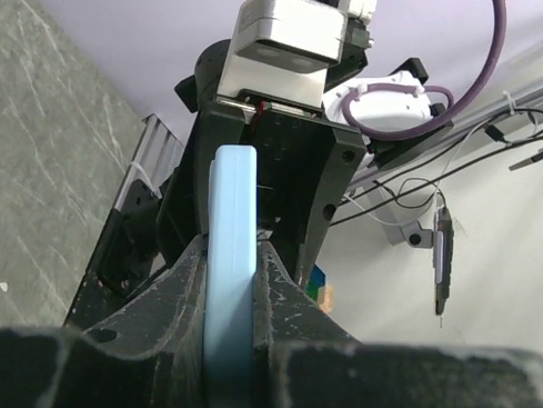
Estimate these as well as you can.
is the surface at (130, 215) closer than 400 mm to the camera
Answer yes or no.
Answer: No
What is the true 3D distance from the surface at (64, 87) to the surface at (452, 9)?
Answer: Best guess: 623 mm.
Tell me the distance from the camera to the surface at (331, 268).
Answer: Around 1199 mm.
